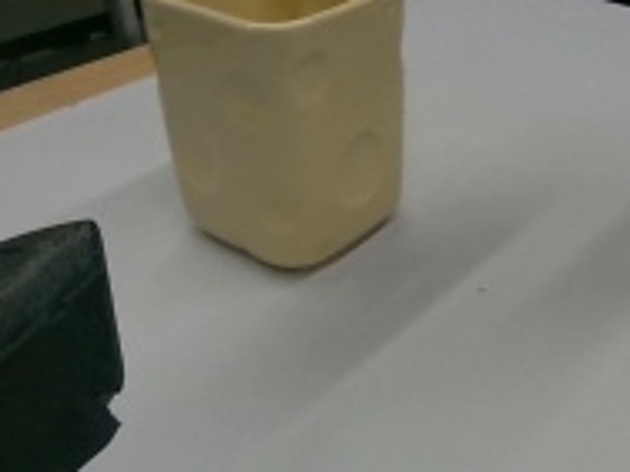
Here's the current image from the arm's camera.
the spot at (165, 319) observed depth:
30 cm
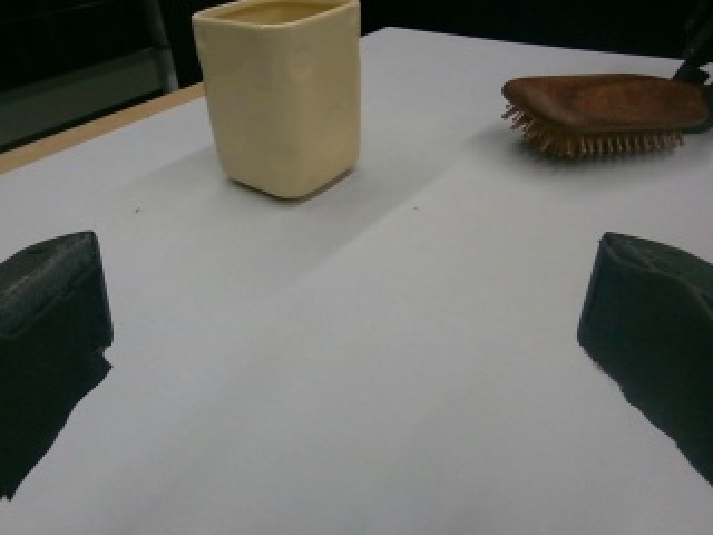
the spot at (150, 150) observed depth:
39 cm
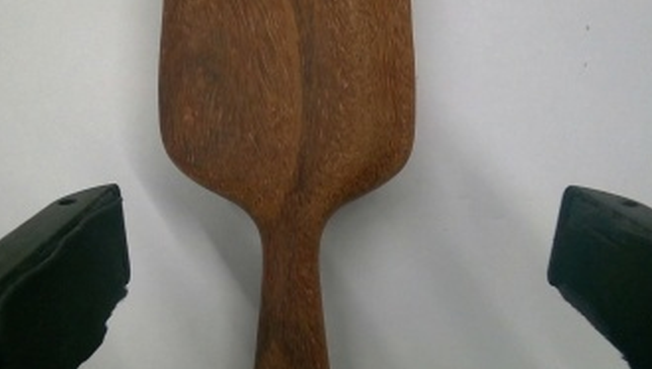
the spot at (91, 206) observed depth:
8 cm
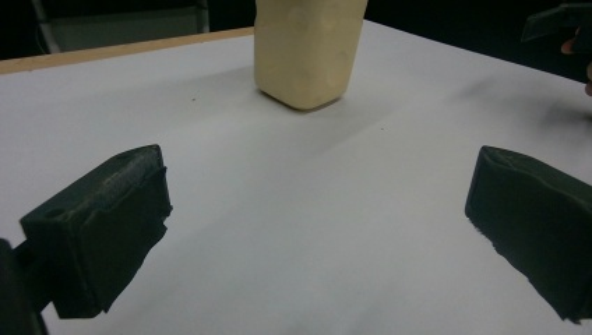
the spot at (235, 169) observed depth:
22 cm
